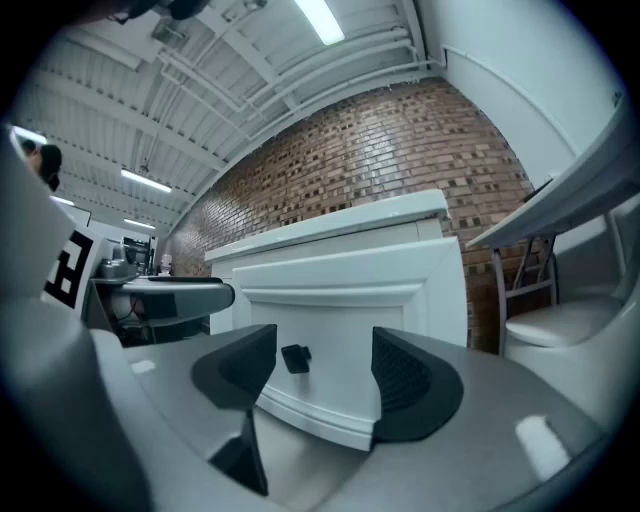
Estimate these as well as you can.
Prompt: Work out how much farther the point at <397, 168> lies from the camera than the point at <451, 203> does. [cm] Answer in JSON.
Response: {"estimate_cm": 17.1}

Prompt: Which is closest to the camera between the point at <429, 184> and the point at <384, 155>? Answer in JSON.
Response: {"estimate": "point at <429, 184>"}

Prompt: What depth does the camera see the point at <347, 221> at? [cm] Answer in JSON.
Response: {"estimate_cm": 34.4}

